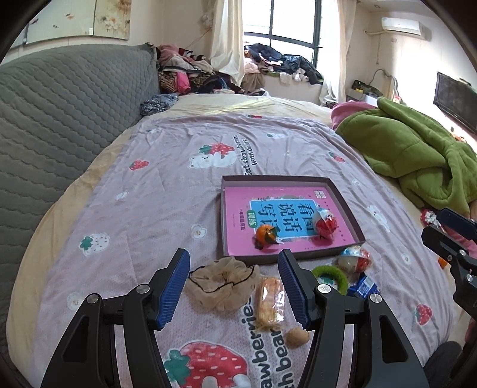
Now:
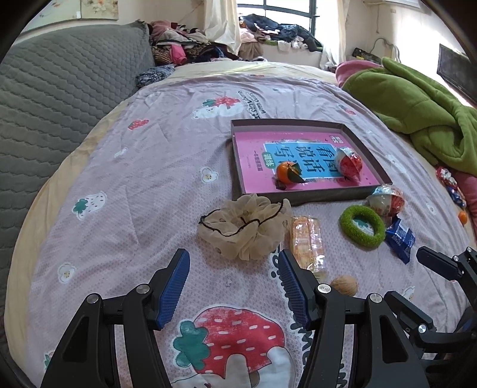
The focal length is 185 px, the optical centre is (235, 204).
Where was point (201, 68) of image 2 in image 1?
[203, 101]
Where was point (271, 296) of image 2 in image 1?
[240, 337]
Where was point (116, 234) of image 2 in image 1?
[119, 275]
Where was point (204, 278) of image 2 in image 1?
[189, 319]
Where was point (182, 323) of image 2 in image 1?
[171, 351]
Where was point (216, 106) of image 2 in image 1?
[211, 154]
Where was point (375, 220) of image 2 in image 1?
[340, 278]
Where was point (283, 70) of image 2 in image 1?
[281, 108]
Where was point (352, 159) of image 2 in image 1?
[327, 221]
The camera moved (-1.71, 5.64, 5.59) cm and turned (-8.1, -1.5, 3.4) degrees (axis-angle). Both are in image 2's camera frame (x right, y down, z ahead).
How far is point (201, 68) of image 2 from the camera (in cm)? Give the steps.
Same point in image 1: (203, 101)
Lens distortion: too large to triangulate
Depth ≈ 103.8 cm
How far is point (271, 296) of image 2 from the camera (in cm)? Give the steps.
Same point in image 1: (240, 337)
Lens distortion: too large to triangulate
Depth ≈ 18.5 cm
